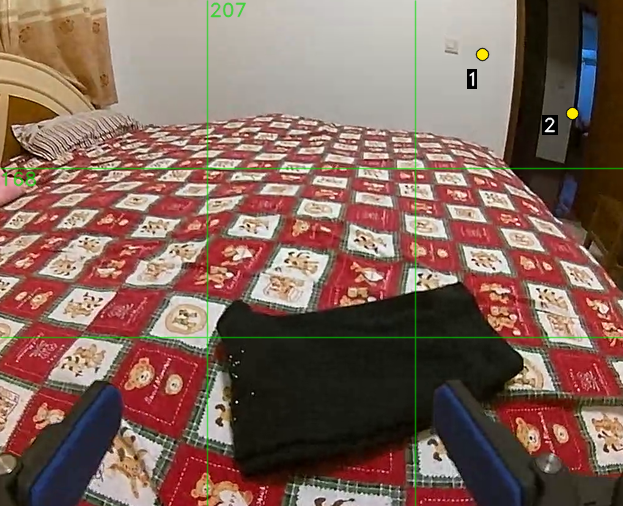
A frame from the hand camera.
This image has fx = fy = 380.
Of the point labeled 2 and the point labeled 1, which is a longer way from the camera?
the point labeled 2
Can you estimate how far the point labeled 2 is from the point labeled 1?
2.412 m
